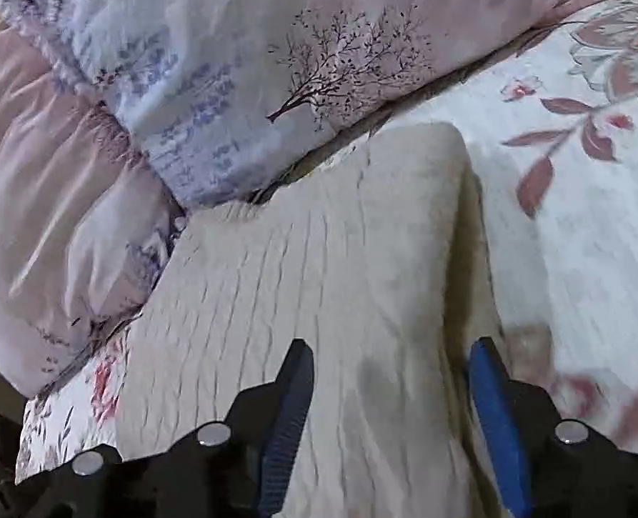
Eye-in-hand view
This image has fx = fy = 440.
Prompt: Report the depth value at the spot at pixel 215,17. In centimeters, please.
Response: 27.1 centimetres

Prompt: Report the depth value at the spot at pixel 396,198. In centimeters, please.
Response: 20.1 centimetres

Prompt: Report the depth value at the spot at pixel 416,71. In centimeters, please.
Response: 28.6 centimetres

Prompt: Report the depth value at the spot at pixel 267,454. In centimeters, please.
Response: 8.1 centimetres

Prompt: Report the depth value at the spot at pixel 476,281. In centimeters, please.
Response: 17.8 centimetres

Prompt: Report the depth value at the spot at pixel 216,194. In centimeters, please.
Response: 37.9 centimetres

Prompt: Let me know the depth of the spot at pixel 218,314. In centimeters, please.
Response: 25.0 centimetres

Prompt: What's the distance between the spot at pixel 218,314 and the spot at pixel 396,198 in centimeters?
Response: 12.3 centimetres

